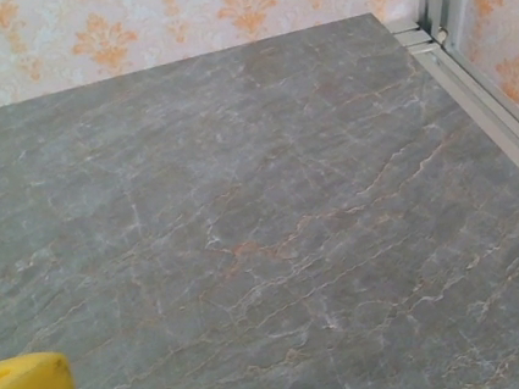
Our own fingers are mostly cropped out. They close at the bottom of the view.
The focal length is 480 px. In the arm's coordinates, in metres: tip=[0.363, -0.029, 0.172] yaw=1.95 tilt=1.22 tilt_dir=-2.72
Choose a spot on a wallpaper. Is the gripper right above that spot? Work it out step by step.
Wallpaper: pixel (38, 0)
Where the gripper would land: below the picture
Offset right in the picture ≈ -0.243 m
Offset up in the picture ≈ 0.370 m
Picture right, in the arm's axes = (cos(yaw), sin(yaw)) = (cos(1.95), sin(1.95)) = (-0.370, 0.929)
Picture up, in the arm's axes = (-sin(yaw), cos(yaw)) = (-0.929, -0.370)
Move = offset right × picture right + offset up × picture up = -0.243 × (-0.370, 0.929) + 0.370 × (-0.929, -0.370) = (-0.254, -0.363) m
Target = tip + move = (0.363, -0.029) + (-0.254, -0.363) = (0.109, -0.392) m
Length of the move = √((-0.254)² + (-0.363)²) = 0.443 m
Lined up (within 0.02 m)? 0.443 ≥ 0.02, so no
